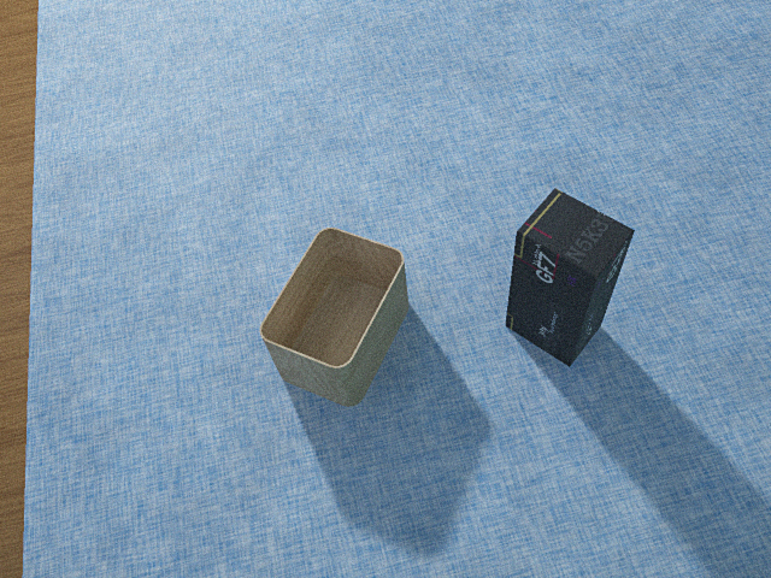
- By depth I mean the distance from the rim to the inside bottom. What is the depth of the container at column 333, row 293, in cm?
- 7 cm
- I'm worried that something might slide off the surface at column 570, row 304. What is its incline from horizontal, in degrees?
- 90°
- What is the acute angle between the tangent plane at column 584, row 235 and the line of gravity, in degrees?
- 90°
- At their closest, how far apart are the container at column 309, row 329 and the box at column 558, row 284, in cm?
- 8 cm
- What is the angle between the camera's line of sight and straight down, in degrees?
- 32°
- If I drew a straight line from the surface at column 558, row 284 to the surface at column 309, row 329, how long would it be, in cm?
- 23 cm
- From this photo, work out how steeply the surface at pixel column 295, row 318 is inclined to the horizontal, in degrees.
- 90°
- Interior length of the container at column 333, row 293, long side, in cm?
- 11 cm
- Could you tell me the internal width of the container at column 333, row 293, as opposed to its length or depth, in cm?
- 8 cm
